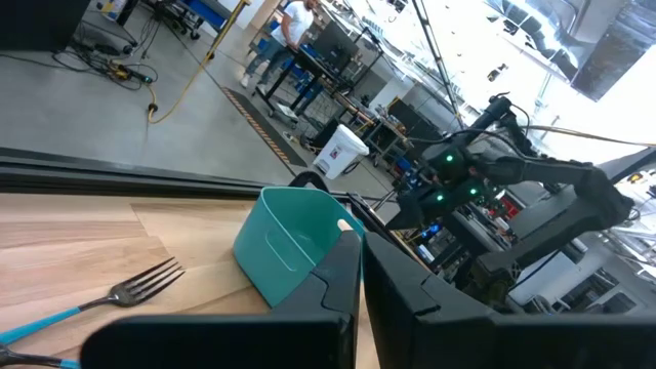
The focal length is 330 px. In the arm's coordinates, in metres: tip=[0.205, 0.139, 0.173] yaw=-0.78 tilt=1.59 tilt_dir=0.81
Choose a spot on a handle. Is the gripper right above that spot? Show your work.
Handle: at (31, 328)
Going straight down, the gripper lands: below the image
Gap right in the image ≈ -0.088 m
Gap up in the image ≈ 0.058 m
Image right, in the arm's axes = (cos(yaw), sin(yaw)) = (cos(-0.78), sin(-0.78)) = (0.711, -0.703)
Image up, in the arm's axes = (-sin(yaw), cos(yaw)) = (0.703, 0.711)
Move = gap right · image right + gap up · image up = -0.088 · (0.711, -0.703) + 0.058 · (0.703, 0.711) = (-0.022, 0.103) m
New position = tip + move = (0.205, 0.139) + (-0.022, 0.103) = (0.183, 0.242) m
Length of the move = √((-0.022)² + 0.103²) = 0.105 m
Lined up (within 0.02 m)? 0.105 ≥ 0.02, so no
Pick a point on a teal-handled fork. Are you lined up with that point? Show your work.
Teal-handled fork: at (137, 288)
Going straight down, the gripper lands: below the image
Gap right in the image ≈ -0.059 m
Gap up in the image ≈ 0.121 m
Image right, in the arm's axes = (cos(yaw), sin(yaw)) = (cos(-0.78), sin(-0.78)) = (0.711, -0.703)
Image up, in the arm's axes = (-sin(yaw), cos(yaw)) = (0.703, 0.711)
Move = gap right · image right + gap up · image up = -0.059 · (0.711, -0.703) + 0.121 · (0.703, 0.711) = (0.043, 0.128) m
New position = tip + move = (0.205, 0.139) + (0.043, 0.128) = (0.248, 0.267) m
Length of the move = √(0.043² + 0.128²) = 0.135 m
Lined up (within 0.02 m)? 0.135 ≥ 0.02, so no
